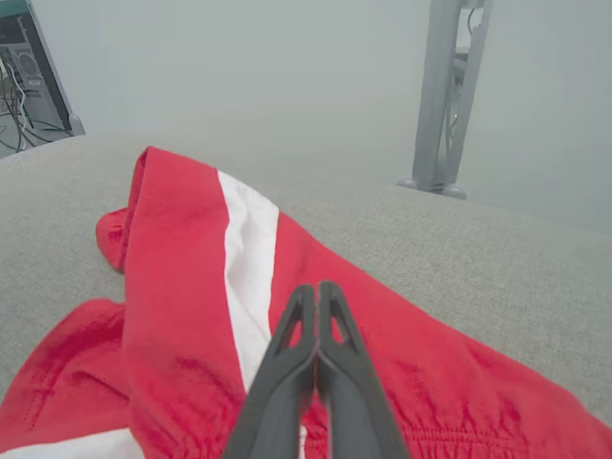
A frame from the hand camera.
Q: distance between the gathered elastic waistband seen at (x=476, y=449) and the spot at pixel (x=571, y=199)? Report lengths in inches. About 21.0 inches.
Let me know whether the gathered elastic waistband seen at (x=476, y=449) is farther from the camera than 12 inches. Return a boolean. False
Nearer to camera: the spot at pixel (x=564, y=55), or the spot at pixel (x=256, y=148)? The spot at pixel (x=564, y=55).
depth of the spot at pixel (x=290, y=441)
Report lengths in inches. About 2.4 inches.
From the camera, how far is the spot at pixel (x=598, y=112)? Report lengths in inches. About 18.9 inches.
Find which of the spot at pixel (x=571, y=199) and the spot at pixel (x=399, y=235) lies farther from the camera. The spot at pixel (x=571, y=199).
